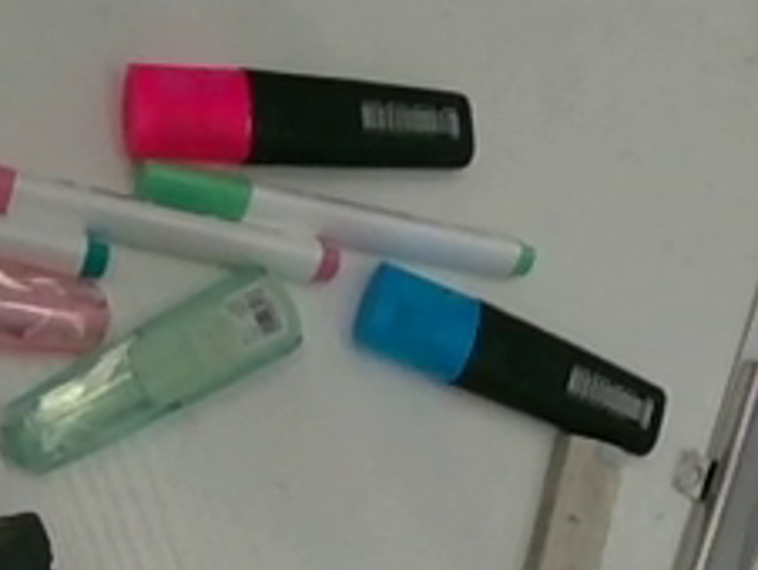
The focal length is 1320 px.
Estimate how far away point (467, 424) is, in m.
0.40
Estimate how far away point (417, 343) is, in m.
0.38
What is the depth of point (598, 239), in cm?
42.8
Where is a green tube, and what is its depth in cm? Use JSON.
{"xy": [155, 370], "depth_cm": 34.6}
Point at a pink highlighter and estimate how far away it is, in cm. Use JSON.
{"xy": [293, 119], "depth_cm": 37.0}
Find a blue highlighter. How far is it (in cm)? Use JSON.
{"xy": [514, 357], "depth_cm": 39.2}
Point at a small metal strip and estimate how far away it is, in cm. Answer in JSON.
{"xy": [575, 531], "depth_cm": 40.1}
